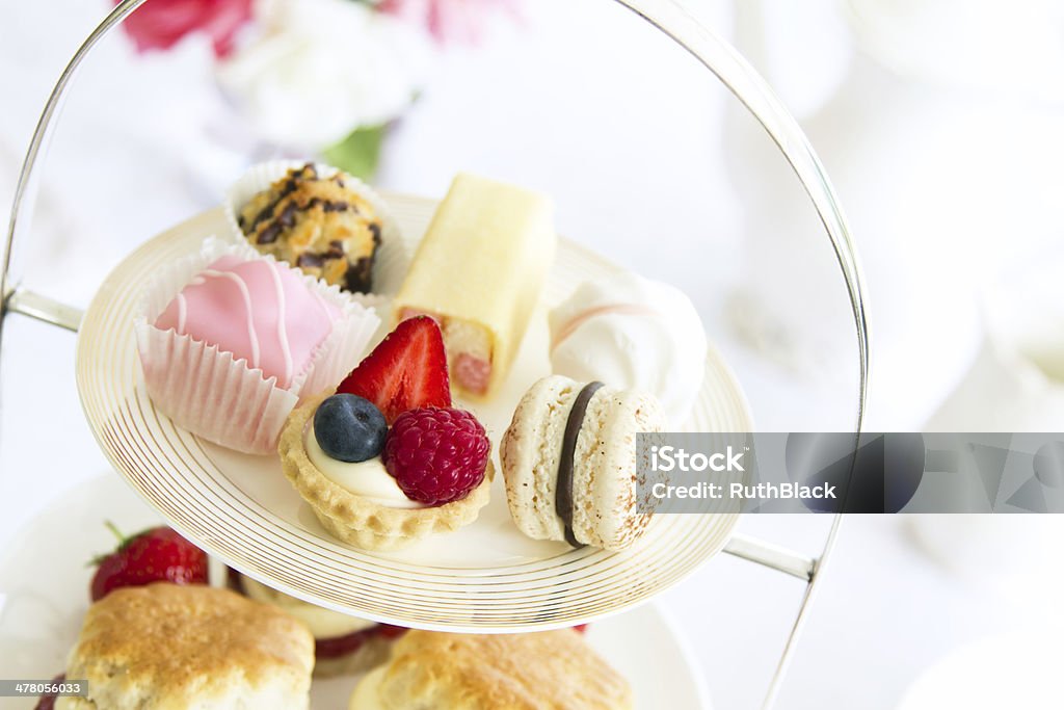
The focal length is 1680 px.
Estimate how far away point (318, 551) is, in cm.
38.5
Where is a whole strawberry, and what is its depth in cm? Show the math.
Pixel: (148, 561)
Endpoints: (96, 570), (206, 553)
Size in the image = sqrt((206 - 96)^2 + (570 - 553)^2) = 111 px
True size: about 3.2 cm
Depth = focal length * true size / size in the image = 1680 * 3.2 / 111 = 48.4 cm
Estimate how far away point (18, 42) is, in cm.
65.6
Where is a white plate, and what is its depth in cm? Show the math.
Pixel: (348, 574)
Endpoints: (82, 398), (699, 563)
Size in the image = sqrt((699 - 82)^2 + (563 - 398)^2) = 639 px
True size: about 15.0 cm
Depth = focal length * true size / size in the image = 1680 * 15.0 / 639 = 39.4 cm
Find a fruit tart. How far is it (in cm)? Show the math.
Pixel: (391, 448)
Endpoints: (358, 546), (431, 318)
Size in the image = sqrt((431 - 358)^2 + (546 - 318)^2) = 239 px
True size: about 5.5 cm
Depth = focal length * true size / size in the image = 1680 * 5.5 / 239 = 38.7 cm
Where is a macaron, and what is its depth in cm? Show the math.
Pixel: (578, 462)
Endpoints: (574, 545), (582, 384)
Size in the image = sqrt((582 - 574)^2 + (545 - 384)^2) = 161 px
True size: about 3.7 cm
Depth = focal length * true size / size in the image = 1680 * 3.7 / 161 = 38.6 cm
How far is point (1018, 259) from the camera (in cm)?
62.0
